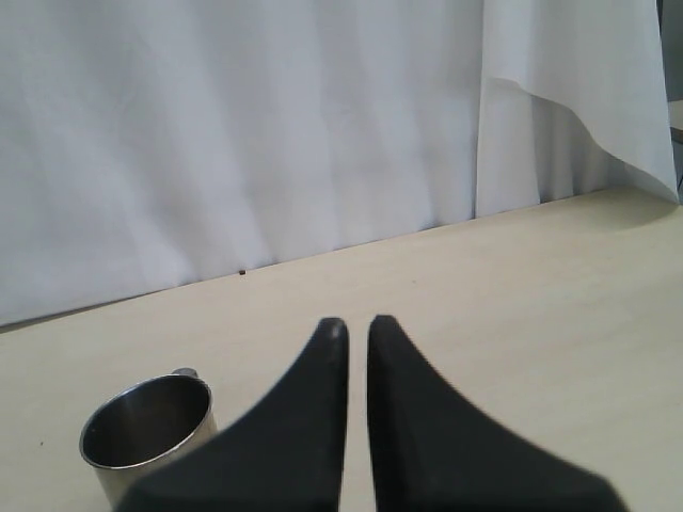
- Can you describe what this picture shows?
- A dark gripper reaches over a light wooden table with a shiny metal cup at the left and a white curtain behind it.
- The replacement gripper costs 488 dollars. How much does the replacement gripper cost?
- The replacement gripper costs 488 dollars.
- Which is the more distant of the point at (x=518, y=383) and the point at (x=398, y=108)?
- The point at (x=398, y=108).
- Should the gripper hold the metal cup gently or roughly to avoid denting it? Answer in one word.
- Gently
- Looking at this photo, what's the depth of the point at (x=476, y=348) in centimetres?
- 50.4 centimeters.
- Camera-wise, the point at (x=211, y=94) or the mug seen at (x=151, y=428), which is closer?
- The mug seen at (x=151, y=428).
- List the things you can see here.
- A metal cup, a light tabletop, a white curtain and dark gripper fingers.
